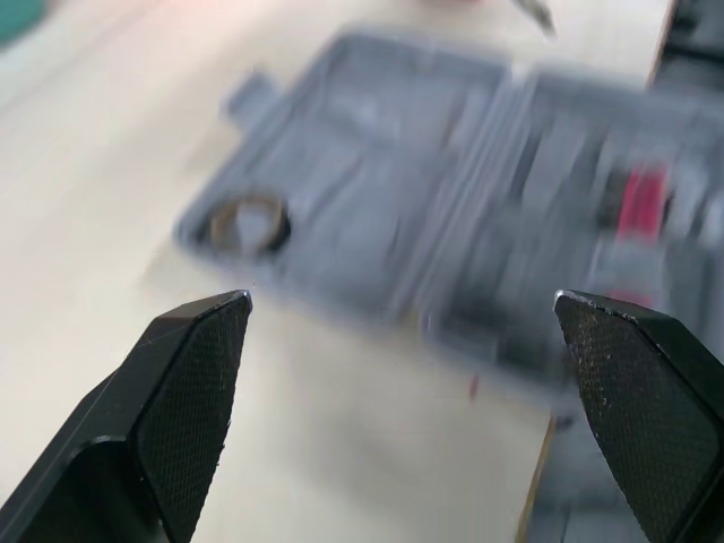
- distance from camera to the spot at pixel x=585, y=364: 9.0 cm
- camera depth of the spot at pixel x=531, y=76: 26.4 cm
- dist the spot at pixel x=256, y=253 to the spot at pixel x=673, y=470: 18.3 cm
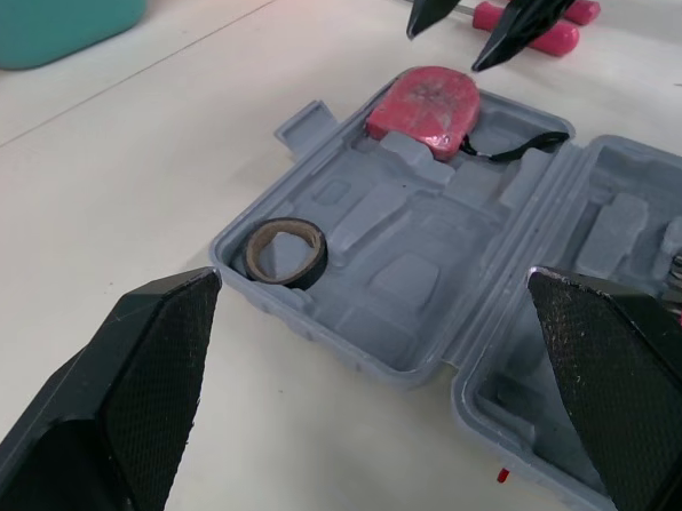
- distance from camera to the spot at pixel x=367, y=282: 21.7 cm
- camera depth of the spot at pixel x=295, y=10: 41.0 cm
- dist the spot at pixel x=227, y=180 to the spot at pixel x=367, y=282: 11.4 cm
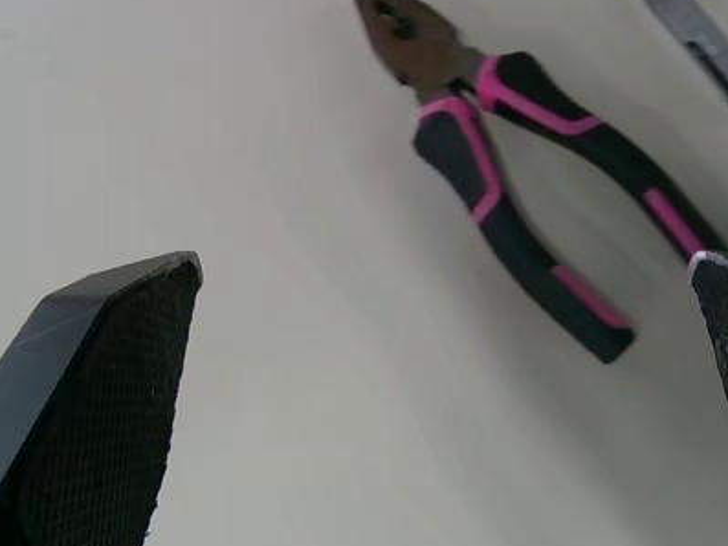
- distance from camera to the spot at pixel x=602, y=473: 20.2 cm
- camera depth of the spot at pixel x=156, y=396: 8.6 cm
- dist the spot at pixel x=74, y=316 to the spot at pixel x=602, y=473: 16.8 cm
